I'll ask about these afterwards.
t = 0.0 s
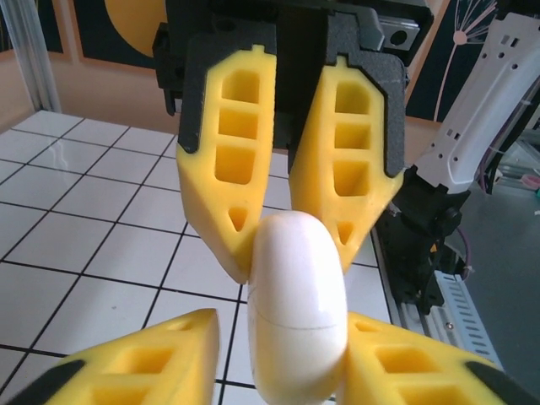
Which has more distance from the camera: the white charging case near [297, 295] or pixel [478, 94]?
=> pixel [478, 94]
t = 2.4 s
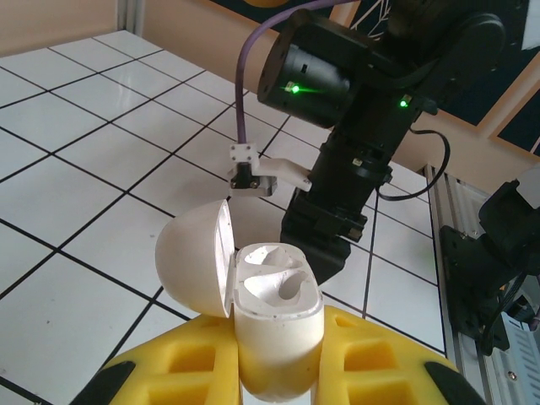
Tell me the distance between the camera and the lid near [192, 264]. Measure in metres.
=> 0.068
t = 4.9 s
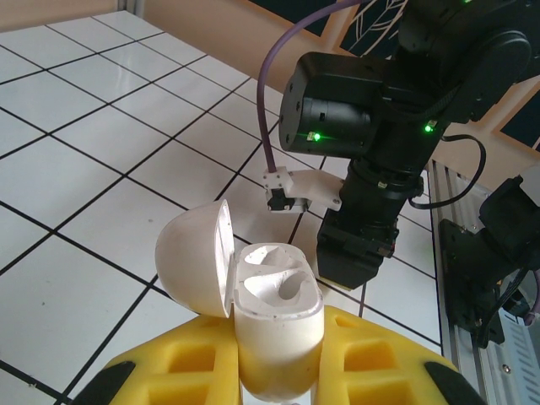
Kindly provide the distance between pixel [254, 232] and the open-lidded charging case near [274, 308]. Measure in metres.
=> 0.316
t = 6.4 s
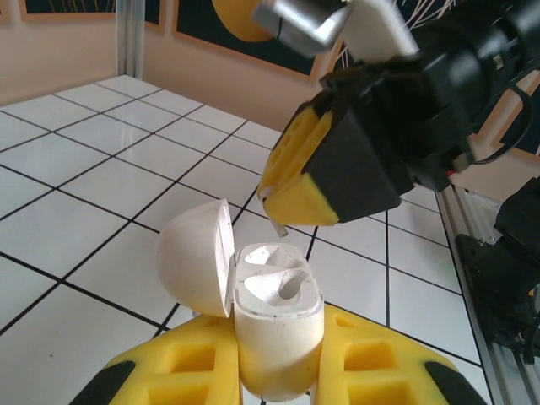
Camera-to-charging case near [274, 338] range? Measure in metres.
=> 0.067
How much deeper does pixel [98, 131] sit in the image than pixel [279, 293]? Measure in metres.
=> 0.431
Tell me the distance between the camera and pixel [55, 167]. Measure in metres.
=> 0.415
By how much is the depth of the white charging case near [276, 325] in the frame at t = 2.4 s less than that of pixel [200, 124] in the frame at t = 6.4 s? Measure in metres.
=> 0.557
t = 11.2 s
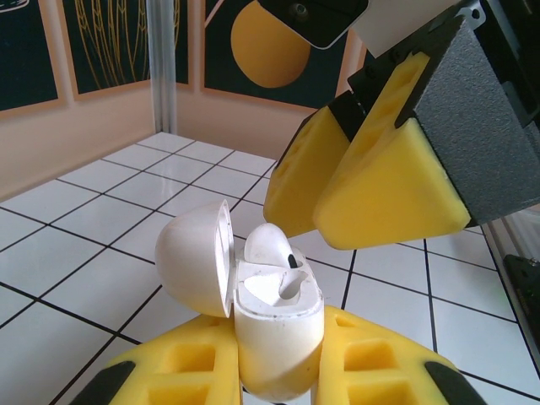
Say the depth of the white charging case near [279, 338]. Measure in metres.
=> 0.071
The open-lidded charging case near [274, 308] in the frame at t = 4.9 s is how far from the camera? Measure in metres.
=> 0.070
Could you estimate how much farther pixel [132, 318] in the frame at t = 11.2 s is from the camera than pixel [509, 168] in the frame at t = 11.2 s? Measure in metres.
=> 0.245
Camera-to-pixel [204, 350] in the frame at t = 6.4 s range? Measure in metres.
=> 0.070
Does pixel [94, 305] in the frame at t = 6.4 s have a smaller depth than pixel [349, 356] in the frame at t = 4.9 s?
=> no
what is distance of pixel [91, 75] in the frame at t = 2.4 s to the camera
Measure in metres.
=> 0.532
